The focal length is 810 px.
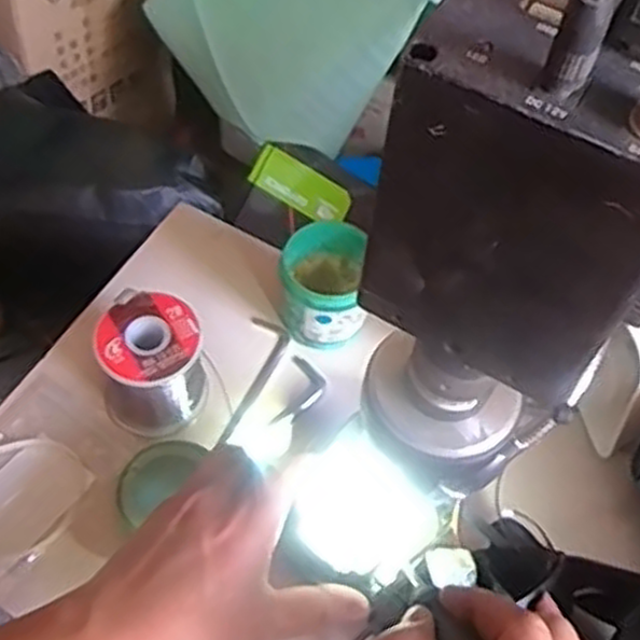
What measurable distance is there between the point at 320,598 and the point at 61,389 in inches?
8.87

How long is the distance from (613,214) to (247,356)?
16.02 inches

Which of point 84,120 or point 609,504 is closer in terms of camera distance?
point 609,504

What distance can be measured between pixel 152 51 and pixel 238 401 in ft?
2.360

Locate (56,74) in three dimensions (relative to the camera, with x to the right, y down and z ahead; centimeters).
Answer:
(-32.6, -30.3, 99.8)

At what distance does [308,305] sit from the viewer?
50.8 centimetres

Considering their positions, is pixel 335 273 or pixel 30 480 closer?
pixel 30 480

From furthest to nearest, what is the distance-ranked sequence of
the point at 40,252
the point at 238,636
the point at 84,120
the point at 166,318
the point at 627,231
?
the point at 84,120
the point at 40,252
the point at 166,318
the point at 238,636
the point at 627,231

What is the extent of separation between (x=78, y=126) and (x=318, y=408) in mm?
522

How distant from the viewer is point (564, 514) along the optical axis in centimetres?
50.1

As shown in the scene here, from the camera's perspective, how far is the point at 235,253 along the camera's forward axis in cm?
59.4

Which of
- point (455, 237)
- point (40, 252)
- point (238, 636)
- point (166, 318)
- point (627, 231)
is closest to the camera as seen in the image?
point (627, 231)

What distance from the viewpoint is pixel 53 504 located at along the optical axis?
48.7 centimetres

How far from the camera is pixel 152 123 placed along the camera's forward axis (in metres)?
1.196

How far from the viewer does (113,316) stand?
0.485 m

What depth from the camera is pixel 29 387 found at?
52.8 cm

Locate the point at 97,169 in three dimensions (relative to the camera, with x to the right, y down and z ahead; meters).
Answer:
(-0.231, -0.156, 0.838)

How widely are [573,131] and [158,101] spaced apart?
1096mm

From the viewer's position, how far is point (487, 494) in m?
0.457

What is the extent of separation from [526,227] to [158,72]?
1042 millimetres

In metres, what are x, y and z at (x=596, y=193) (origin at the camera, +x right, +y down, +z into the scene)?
(0.054, -0.025, 0.162)

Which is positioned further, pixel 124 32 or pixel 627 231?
pixel 124 32

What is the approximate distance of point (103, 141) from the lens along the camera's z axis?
2.862ft
